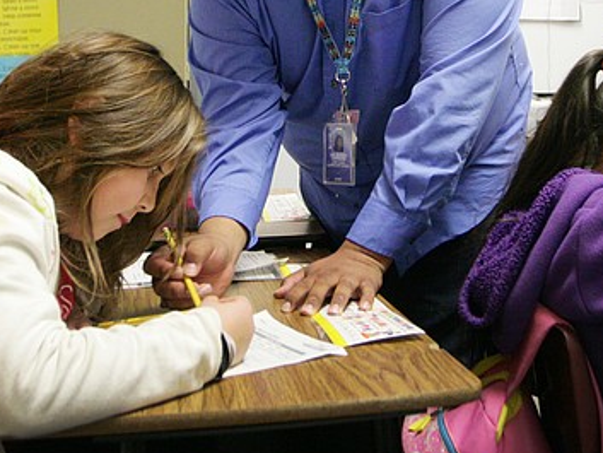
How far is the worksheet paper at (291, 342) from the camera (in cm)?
93.6
